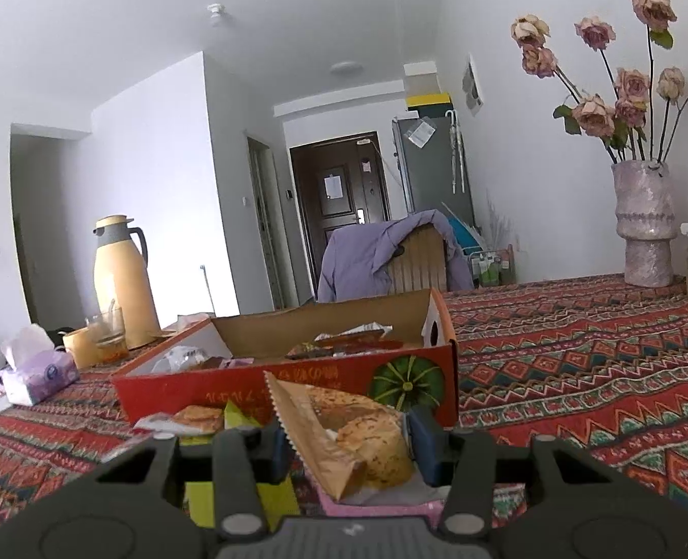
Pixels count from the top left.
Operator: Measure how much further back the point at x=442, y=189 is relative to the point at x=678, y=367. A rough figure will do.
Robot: 2850 mm.
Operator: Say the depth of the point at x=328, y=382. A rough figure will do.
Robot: 280 mm.
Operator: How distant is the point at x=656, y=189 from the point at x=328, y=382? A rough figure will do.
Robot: 669 mm.
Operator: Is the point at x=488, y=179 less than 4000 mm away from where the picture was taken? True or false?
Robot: True.
